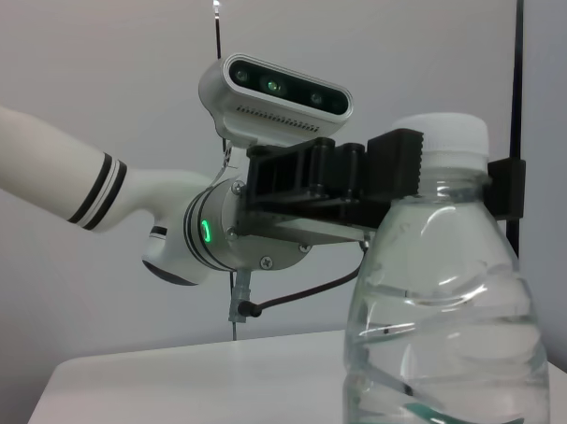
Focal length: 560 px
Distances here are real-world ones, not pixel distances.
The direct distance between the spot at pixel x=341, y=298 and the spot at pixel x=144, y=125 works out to thirty-five centimetres.
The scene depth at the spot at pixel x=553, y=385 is sixty-two centimetres.
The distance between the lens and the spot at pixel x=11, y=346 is seventy-one centimetres.
